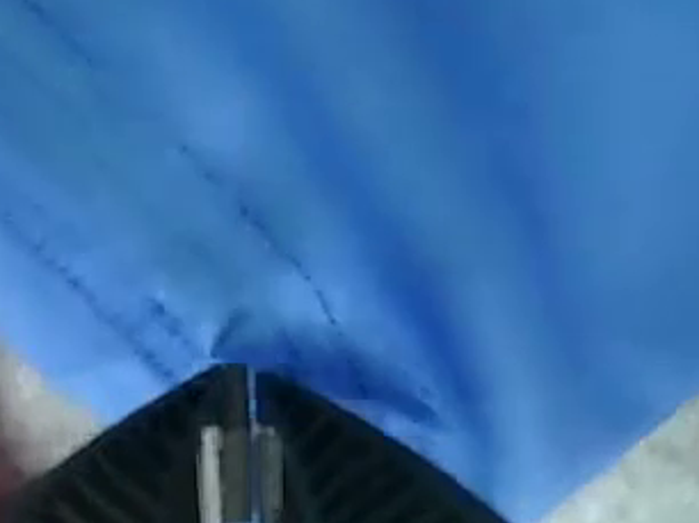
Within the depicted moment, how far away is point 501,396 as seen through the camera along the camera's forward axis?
0.482ft

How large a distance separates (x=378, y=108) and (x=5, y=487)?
0.08m

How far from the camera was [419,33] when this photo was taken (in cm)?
12.1

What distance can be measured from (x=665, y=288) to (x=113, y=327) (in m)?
0.07

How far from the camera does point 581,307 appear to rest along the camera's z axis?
5.63 inches

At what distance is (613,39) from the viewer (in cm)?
12.3

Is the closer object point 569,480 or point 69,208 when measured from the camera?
point 69,208

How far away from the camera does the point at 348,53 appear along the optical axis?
122 millimetres

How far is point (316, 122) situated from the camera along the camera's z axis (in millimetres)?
125

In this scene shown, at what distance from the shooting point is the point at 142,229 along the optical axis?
12.8 cm

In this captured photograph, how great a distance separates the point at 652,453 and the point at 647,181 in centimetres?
5.4

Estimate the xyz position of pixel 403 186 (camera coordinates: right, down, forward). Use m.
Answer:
(0.007, -0.010, 0.131)

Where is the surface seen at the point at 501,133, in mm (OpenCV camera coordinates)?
(19, -16, 129)

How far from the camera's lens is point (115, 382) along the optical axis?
13.8 centimetres

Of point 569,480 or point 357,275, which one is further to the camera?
point 569,480

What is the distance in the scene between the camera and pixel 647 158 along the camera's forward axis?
0.433ft

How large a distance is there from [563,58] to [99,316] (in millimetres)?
67

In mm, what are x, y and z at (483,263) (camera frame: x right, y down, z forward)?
(18, 0, 137)

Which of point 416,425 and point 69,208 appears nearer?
point 69,208

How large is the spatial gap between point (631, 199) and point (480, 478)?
0.05m

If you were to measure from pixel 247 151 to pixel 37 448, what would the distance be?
5.7 cm
